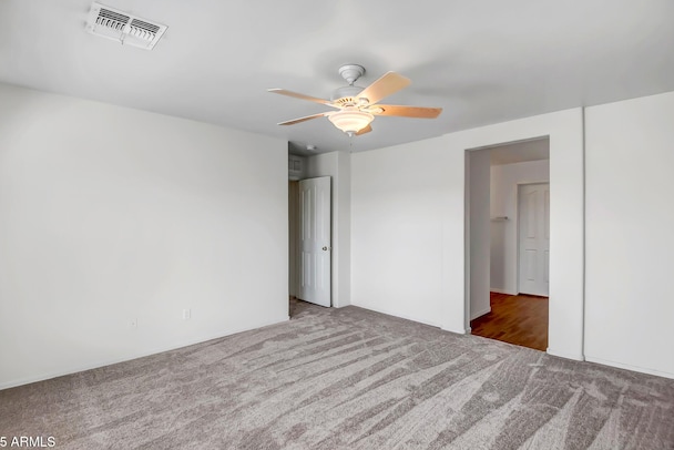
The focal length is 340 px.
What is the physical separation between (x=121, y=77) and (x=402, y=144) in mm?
3425

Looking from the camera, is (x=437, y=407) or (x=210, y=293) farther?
(x=210, y=293)

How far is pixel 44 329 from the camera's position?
288 centimetres

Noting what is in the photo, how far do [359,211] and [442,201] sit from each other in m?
1.46

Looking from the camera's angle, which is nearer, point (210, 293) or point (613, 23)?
point (613, 23)

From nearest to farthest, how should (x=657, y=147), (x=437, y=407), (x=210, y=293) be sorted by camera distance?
(x=437, y=407) → (x=657, y=147) → (x=210, y=293)

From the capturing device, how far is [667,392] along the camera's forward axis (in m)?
2.71

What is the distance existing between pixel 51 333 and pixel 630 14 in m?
4.63

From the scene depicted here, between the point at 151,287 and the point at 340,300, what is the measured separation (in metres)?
2.78

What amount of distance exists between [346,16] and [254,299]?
343 centimetres

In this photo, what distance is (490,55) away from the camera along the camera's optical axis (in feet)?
7.37

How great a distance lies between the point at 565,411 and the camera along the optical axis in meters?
2.46

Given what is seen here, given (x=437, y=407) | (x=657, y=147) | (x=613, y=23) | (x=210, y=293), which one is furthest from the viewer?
(x=210, y=293)

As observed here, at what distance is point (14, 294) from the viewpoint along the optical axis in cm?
275

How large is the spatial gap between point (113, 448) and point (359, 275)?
386cm

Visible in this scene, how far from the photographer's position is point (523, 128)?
365cm

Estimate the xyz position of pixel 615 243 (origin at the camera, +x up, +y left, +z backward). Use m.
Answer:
(-0.17, -2.57, -3.19)

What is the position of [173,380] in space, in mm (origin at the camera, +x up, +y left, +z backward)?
(-1346, 1414, -2901)

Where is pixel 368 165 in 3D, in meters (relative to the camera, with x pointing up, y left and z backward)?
(0.92, -0.49, -5.30)

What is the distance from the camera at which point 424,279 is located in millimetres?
4619

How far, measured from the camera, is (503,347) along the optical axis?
3.71 metres

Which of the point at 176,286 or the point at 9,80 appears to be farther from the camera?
the point at 176,286

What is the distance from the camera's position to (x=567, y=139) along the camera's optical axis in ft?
11.1
